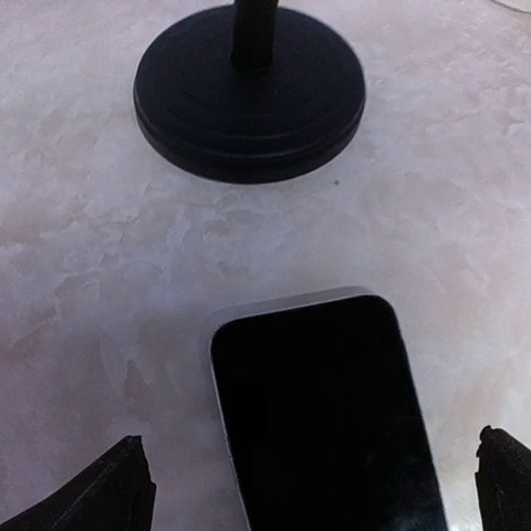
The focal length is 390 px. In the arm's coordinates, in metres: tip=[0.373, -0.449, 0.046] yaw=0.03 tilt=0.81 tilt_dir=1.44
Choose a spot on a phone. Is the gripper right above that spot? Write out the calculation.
Phone: pixel (325, 428)
Spot straight below the gripper: (297, 446)
Gap right in the picture: about 0.010 m
Gap up in the picture: about 0.006 m
Picture right, in the arm's axes = (cos(yaw), sin(yaw)) = (cos(0.03), sin(0.03)) = (1.000, 0.030)
Picture up, in the arm's axes = (-sin(yaw), cos(yaw)) = (-0.030, 1.000)
Move = gap right * picture right + gap up * picture up = 0.010 * (1.000, 0.030) + 0.006 * (-0.030, 1.000) = (0.010, 0.006) m
Target = tip + move = (0.373, -0.449) + (0.010, 0.006) = (0.383, -0.443) m
Distance to move = sqrt(0.010^2 + 0.006^2) = 0.012 m
Lined up (within 0.02 m)? 0.012 < 0.02, so yes
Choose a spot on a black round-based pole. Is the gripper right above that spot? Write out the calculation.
Black round-based pole: pixel (249, 94)
Spot straight below the gripper: (297, 446)
Gap right in the picture: about -0.021 m
Gap up in the picture: about 0.138 m
Picture right, in the arm's axes = (cos(yaw), sin(yaw)) = (cos(0.03), sin(0.03)) = (1.000, 0.030)
Picture up, in the arm's axes = (-sin(yaw), cos(yaw)) = (-0.030, 1.000)
Move = gap right * picture right + gap up * picture up = -0.021 * (1.000, 0.030) + 0.138 * (-0.030, 1.000) = (-0.025, 0.137) m
Target = tip + move = (0.373, -0.449) + (-0.025, 0.137) = (0.348, -0.312) m
Distance to move = sqrt((-0.025)^2 + 0.137^2) = 0.139 m
Lined up (within 0.02 m)? 0.139 >= 0.02, so no
